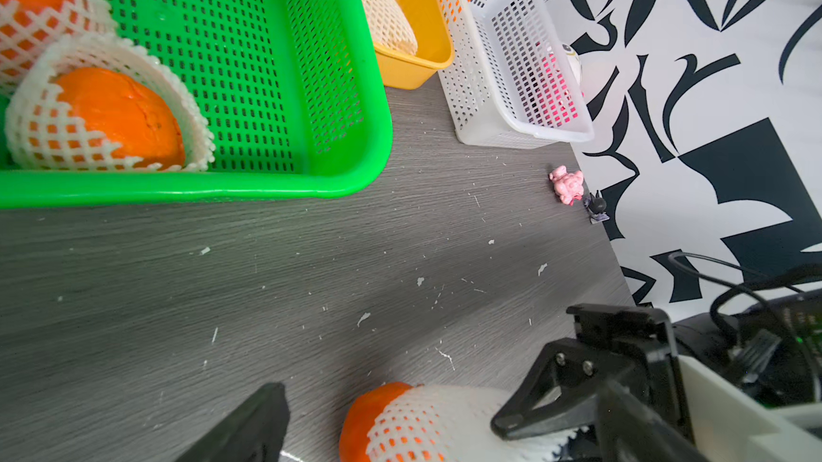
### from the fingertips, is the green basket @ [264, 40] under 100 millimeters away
no

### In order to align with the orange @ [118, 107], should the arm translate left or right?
left

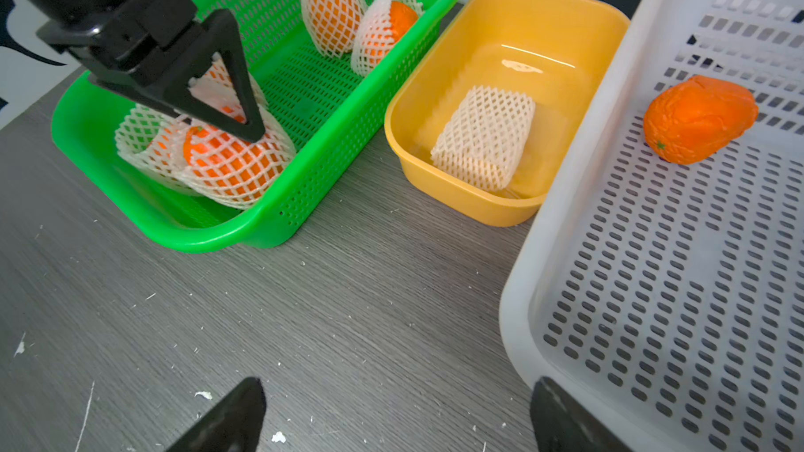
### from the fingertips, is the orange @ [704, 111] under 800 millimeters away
yes

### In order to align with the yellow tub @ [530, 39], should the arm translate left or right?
right

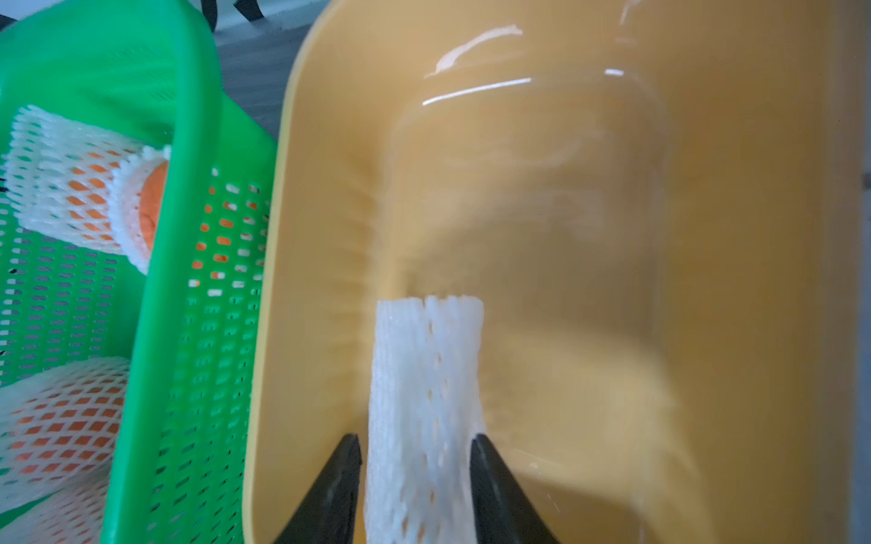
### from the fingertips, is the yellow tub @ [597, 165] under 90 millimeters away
no

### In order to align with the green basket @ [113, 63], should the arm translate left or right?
left

